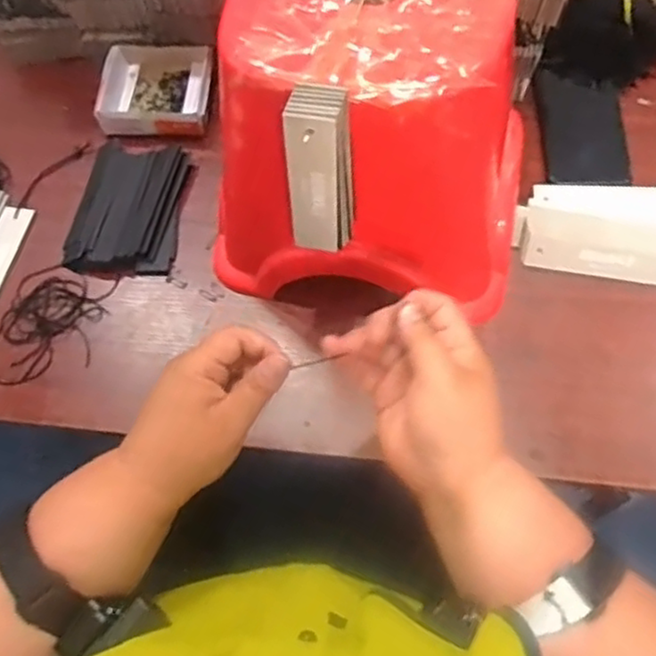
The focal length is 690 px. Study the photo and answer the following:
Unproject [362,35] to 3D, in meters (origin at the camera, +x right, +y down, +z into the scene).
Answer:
(0.023, -0.192, 0.451)

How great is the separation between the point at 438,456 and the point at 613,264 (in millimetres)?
306

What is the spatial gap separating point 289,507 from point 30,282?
43.4 cm

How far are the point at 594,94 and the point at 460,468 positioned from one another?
0.490m

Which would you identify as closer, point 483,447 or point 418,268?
point 483,447

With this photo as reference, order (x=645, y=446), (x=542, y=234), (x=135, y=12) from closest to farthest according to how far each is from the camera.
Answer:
1. (x=645, y=446)
2. (x=542, y=234)
3. (x=135, y=12)

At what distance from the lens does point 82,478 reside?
413 mm

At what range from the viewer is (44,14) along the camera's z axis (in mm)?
746

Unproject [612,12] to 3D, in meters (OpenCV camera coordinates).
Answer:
(0.288, -0.319, 0.694)

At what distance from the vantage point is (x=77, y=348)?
0.604 metres

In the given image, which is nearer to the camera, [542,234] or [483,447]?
[483,447]

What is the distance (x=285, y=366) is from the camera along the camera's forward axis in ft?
1.417

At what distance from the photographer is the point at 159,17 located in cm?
71.7

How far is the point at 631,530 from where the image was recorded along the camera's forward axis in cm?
120.7

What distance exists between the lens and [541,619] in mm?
357

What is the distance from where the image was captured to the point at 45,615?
0.381 m

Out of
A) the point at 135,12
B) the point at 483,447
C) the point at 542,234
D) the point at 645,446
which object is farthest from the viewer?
the point at 135,12

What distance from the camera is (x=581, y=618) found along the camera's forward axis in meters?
0.354

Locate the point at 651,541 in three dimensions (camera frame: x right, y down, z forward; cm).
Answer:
(55.9, 36.8, 118.5)

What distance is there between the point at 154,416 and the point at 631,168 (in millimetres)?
504

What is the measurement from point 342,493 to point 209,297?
0.378 meters

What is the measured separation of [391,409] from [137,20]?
21.20 inches

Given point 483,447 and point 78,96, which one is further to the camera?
point 78,96
